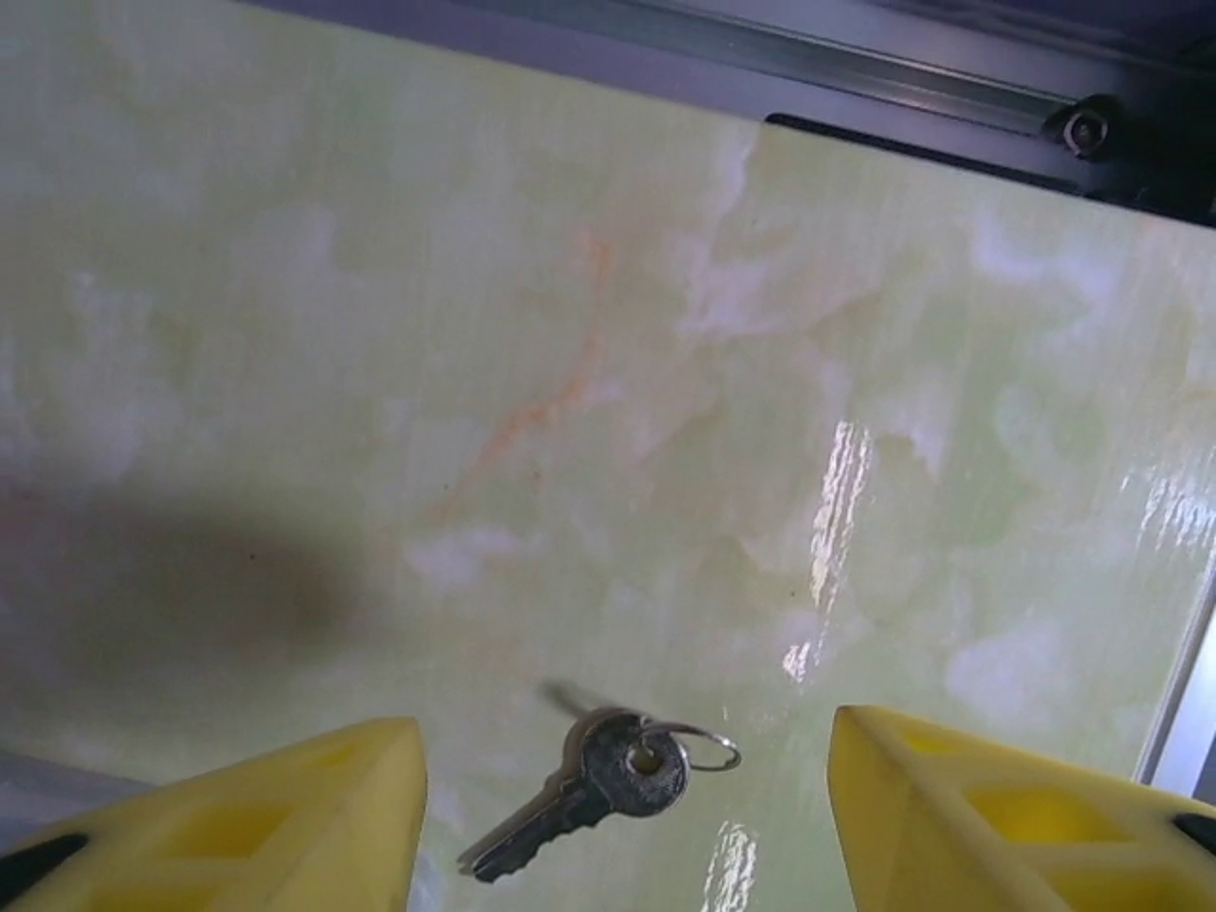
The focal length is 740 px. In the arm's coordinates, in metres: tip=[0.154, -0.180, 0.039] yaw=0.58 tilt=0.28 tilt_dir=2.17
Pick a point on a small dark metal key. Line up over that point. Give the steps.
Small dark metal key: at (580, 795)
Spot straight below the gripper: (626, 646)
Gap right in the image ≈ -0.009 m
Gap up in the image ≈ -0.026 m
Image right, in the arm's axes = (cos(yaw), sin(yaw)) = (cos(0.58), sin(0.58)) = (0.836, 0.548)
Image up, in the arm's axes = (-sin(yaw), cos(yaw)) = (-0.548, 0.836)
Move = gap right × image right + gap up × image up = -0.009 × (0.836, 0.548) + (-0.026) × (-0.548, 0.836) = (0.007, -0.027) m
Target = tip + move = (0.154, -0.180) + (0.007, -0.027) = (0.161, -0.207) m
Distance to move = √(0.007² + (-0.027)²) = 0.028 m
Already lined up (within 0.02 m)? 0.028 ≥ 0.02, so no
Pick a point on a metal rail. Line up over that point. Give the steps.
Metal rail: at (912, 86)
Spot straight below the gripper: (626, 646)
Gap right in the image ≈ 0.048 m
Gap up in the image ≈ 0.090 m
Image right, in the arm's axes = (cos(yaw), sin(yaw)) = (cos(0.58), sin(0.58)) = (0.836, 0.548)
Image up, in the arm's axes = (-sin(yaw), cos(yaw)) = (-0.548, 0.836)
Move = gap right × image right + gap up × image up = 0.048 × (0.836, 0.548) + 0.090 × (-0.548, 0.836) = (-0.009, 0.102) m
Target = tip + move = (0.154, -0.180) + (-0.009, 0.102) = (0.145, -0.078) m
Distance to move = √((-0.009)² + 0.102²) = 0.102 m
Already lined up (within 0.02 m)? 0.102 ≥ 0.02, so no
